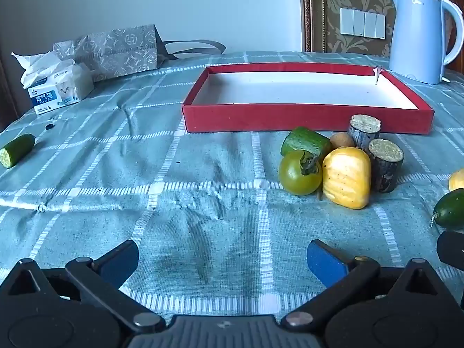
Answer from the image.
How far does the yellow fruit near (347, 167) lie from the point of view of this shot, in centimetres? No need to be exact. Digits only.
17
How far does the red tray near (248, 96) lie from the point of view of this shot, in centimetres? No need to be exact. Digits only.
37
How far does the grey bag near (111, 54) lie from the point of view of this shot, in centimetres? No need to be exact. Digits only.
54
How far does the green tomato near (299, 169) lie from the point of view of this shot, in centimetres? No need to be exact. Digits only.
18
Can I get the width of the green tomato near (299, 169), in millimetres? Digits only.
33
